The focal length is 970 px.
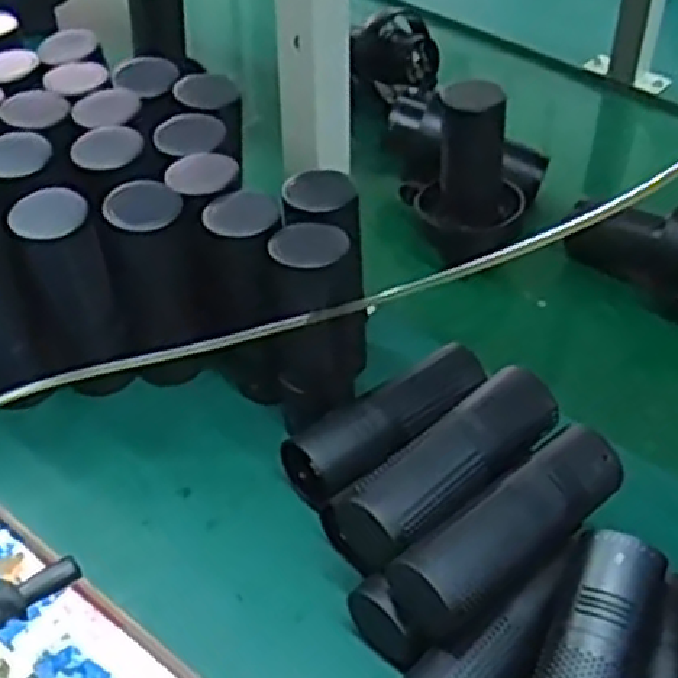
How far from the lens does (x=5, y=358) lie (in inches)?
29.46

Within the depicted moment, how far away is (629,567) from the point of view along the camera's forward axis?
54.7 cm

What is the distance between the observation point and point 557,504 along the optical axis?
1.937 feet

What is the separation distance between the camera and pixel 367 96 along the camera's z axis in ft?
3.513

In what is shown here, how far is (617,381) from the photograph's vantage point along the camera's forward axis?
916 millimetres

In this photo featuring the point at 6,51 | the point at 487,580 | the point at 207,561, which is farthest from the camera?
the point at 6,51

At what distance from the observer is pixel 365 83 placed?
107.8 centimetres

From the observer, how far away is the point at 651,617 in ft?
1.929

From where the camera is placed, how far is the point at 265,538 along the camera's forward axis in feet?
2.255

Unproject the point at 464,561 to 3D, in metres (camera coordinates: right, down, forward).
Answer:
(0.072, 0.128, 0.551)

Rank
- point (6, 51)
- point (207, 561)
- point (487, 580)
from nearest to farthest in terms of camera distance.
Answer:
point (487, 580), point (207, 561), point (6, 51)

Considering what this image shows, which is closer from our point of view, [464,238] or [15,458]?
[15,458]

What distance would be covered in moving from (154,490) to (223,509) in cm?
5.5

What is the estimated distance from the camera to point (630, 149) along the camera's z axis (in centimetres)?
118.6

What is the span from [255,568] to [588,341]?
1.312 feet

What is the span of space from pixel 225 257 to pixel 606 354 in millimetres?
394

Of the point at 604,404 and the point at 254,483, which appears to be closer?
the point at 254,483

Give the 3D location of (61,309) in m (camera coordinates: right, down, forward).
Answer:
(-0.200, -0.021, 0.716)

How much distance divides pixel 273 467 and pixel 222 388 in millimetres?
92

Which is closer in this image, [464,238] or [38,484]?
[38,484]

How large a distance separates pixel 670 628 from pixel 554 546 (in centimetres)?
8.3

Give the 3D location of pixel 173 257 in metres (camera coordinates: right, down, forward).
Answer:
(-0.122, -0.059, 0.729)

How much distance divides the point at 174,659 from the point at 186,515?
11.6 cm
